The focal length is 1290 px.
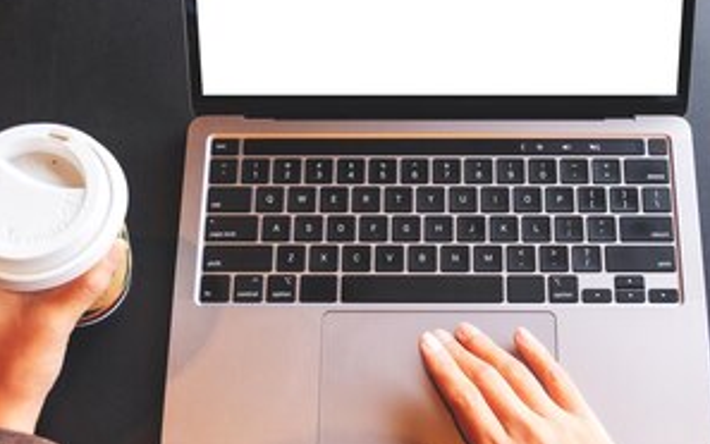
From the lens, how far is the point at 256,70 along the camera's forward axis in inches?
40.0

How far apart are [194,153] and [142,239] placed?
0.08 metres

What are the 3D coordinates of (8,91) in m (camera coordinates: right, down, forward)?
(-0.29, -0.11, 1.10)

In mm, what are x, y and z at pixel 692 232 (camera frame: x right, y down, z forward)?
(263, 9, 996)

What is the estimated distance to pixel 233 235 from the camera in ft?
3.32

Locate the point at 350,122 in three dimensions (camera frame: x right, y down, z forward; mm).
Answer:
(-4, -79, 1032)

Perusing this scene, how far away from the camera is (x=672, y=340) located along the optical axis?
969 millimetres

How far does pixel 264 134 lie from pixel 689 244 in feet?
1.13

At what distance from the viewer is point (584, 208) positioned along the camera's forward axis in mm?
1002

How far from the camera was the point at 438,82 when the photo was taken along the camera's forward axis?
3.33 feet

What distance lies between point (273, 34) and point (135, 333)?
0.25 m

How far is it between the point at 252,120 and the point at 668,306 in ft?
1.17

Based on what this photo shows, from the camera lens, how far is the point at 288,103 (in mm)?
1022

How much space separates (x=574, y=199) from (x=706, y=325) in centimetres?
14

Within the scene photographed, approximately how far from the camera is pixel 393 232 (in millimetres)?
1009

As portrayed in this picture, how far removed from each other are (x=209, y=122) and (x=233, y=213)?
0.27 feet

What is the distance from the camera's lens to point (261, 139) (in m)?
1.03

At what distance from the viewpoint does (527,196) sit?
1.01 meters
